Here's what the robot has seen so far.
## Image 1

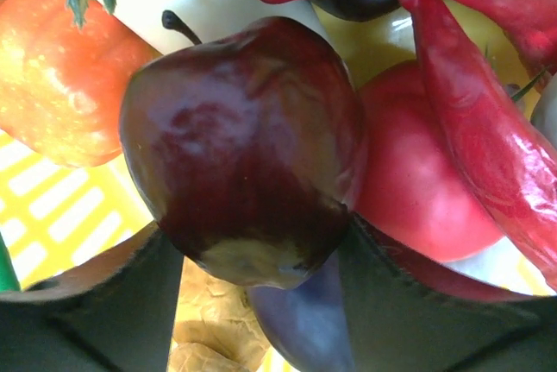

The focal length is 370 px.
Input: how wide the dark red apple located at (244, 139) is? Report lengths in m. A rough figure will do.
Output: Around 0.07 m
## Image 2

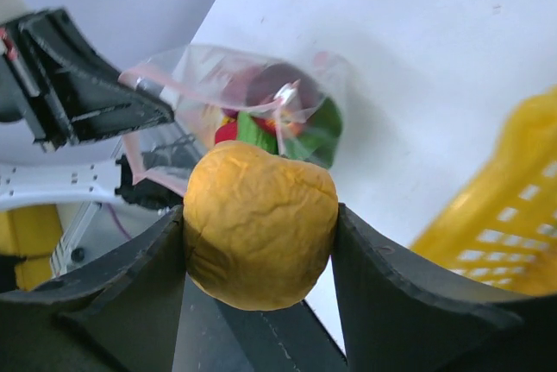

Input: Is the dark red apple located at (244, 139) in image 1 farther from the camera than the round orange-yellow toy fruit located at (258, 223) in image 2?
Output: Nope
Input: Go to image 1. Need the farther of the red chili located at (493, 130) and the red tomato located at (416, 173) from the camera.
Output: The red tomato
